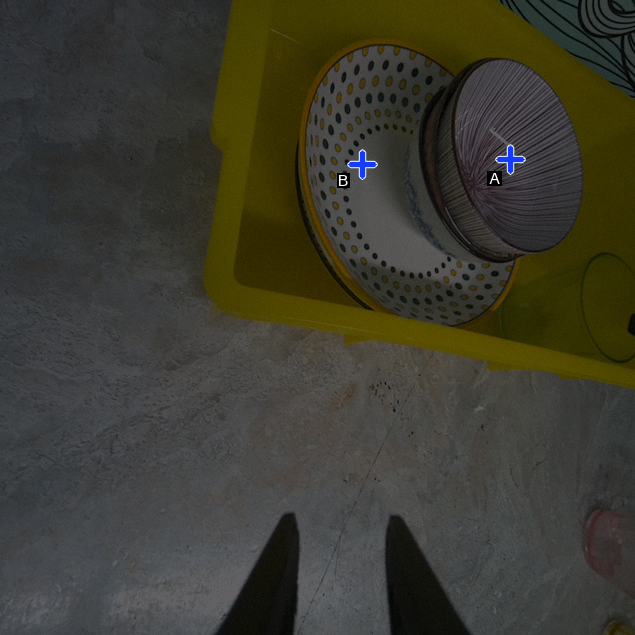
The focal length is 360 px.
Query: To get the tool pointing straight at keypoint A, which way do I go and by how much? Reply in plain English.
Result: Go 12.9 cm right and 7.3 cm up.
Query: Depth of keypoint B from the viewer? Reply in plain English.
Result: Keypoint B sits about 26.9 cm away.
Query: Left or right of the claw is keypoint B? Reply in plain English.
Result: Right!
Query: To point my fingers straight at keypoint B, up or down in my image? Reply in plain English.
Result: In the picture, up.
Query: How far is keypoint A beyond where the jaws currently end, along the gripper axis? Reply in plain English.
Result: Still 22.2 cm.
